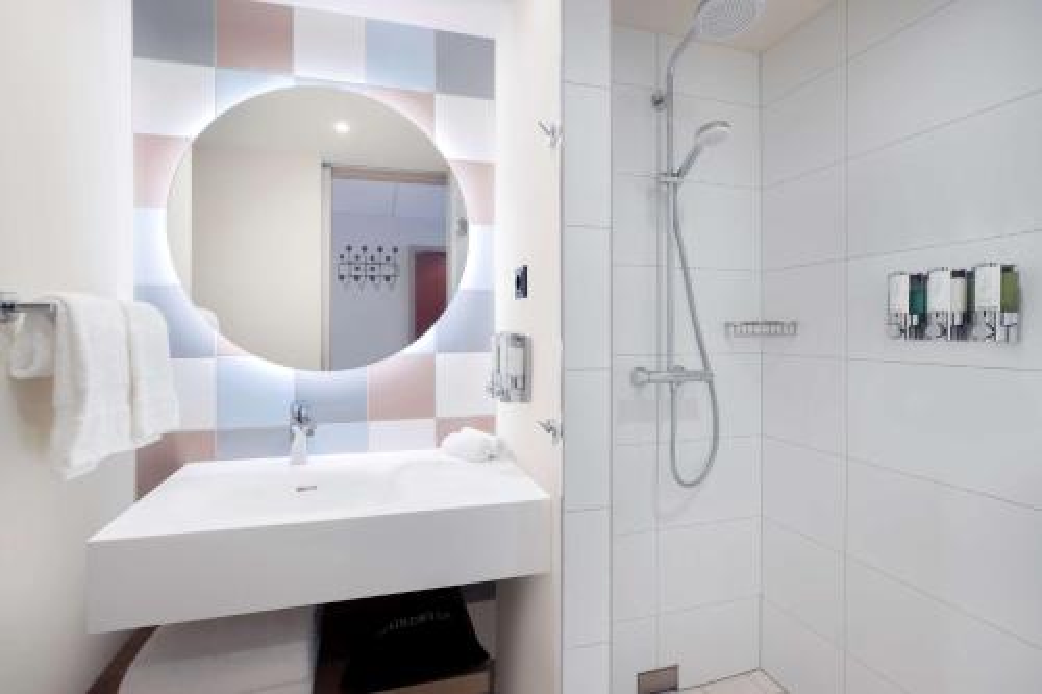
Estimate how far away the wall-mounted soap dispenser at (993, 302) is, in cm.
110.0
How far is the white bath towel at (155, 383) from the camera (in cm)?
121.7
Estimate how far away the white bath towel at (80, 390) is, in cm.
100.9
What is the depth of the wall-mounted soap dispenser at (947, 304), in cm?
120.6
